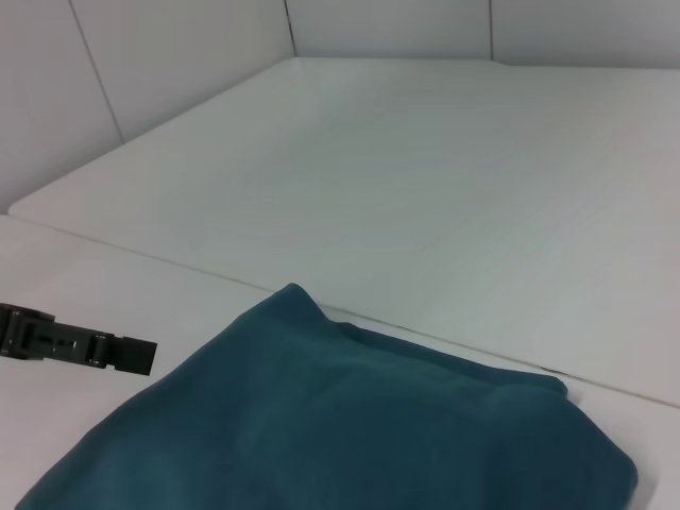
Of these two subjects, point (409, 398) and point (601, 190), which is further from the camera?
point (601, 190)

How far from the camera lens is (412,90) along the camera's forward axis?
3.023 feet

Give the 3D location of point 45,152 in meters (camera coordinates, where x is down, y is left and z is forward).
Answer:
(-0.138, 0.396, 0.855)

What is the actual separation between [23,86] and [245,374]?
1.886 feet

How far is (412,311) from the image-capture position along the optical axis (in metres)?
0.48

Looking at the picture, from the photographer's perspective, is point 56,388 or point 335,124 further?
point 335,124

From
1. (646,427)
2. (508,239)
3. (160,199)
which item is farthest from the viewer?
(160,199)

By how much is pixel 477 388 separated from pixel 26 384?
1.095 ft

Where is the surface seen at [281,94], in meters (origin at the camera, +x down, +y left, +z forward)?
(-0.258, 0.103, 1.020)

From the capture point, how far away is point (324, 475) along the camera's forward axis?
0.36 meters

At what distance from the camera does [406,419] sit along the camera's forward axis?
15.30 inches

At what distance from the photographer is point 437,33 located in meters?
0.98

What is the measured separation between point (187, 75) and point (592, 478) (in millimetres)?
871

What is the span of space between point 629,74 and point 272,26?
604 mm

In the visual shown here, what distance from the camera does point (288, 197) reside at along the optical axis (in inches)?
27.27

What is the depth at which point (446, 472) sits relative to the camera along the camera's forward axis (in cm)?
35.2

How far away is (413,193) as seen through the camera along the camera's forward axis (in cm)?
64.6

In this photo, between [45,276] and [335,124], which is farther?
[335,124]

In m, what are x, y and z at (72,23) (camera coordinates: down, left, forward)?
(-0.304, 0.356, 0.847)

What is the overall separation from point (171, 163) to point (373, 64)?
16.02 inches

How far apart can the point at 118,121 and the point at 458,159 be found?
0.51 metres

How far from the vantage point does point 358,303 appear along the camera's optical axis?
1.653 feet

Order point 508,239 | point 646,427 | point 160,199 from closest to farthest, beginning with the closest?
1. point 646,427
2. point 508,239
3. point 160,199
